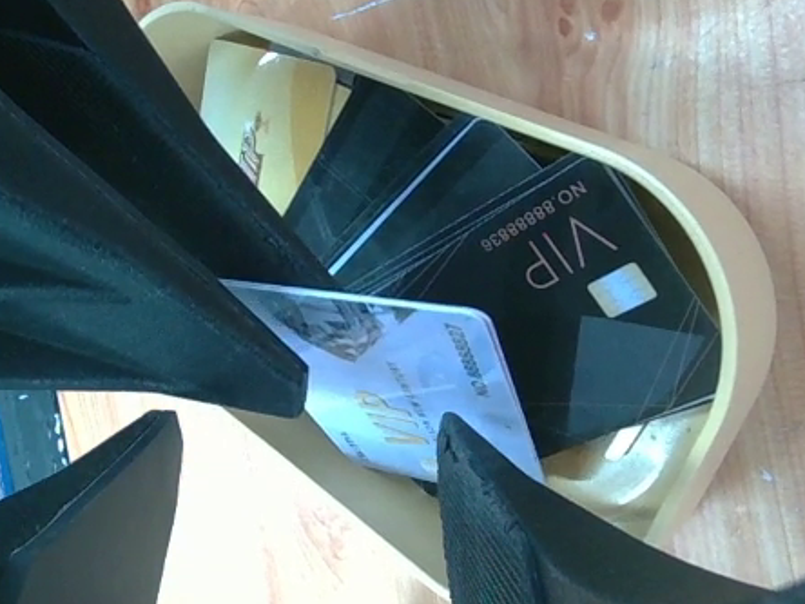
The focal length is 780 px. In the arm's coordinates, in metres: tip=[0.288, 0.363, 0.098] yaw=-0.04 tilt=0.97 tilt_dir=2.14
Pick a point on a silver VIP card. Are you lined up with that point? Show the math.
Silver VIP card: pixel (405, 360)
Spot straight below the gripper: (364, 411)
Gap right in the image ~ 0.021 m
Gap up in the image ~ 0.015 m
Image right, in the arm's axes = (cos(yaw), sin(yaw)) = (cos(-0.04), sin(-0.04)) = (0.999, -0.040)
Image up, in the arm's axes = (-sin(yaw), cos(yaw)) = (0.040, 0.999)
Move = gap right * image right + gap up * image up = 0.021 * (0.999, -0.040) + 0.015 * (0.040, 0.999) = (0.022, 0.014) m
Goal = tip + move = (0.288, 0.363) + (0.022, 0.014) = (0.310, 0.377) m
Distance to move = sqrt(0.022**2 + 0.014**2) = 0.026 m
Lined up (within 0.02 m)? 0.026 >= 0.02, so no
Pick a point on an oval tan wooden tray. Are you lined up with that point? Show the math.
Oval tan wooden tray: pixel (640, 487)
Spot straight below the gripper: (364, 411)
Gap right in the image ~ 0.046 m
Gap up in the image ~ -0.016 m
Image right, in the arm's axes = (cos(yaw), sin(yaw)) = (cos(-0.04), sin(-0.04)) = (0.999, -0.040)
Image up, in the arm's axes = (-sin(yaw), cos(yaw)) = (0.040, 0.999)
Move = gap right * image right + gap up * image up = 0.046 * (0.999, -0.040) + (-0.016) * (0.040, 0.999) = (0.045, -0.018) m
Goal = tip + move = (0.288, 0.363) + (0.045, -0.018) = (0.333, 0.345) m
Distance to move = sqrt(0.045**2 + (-0.018)**2) = 0.048 m
Lined up (within 0.02 m)? 0.048 >= 0.02, so no
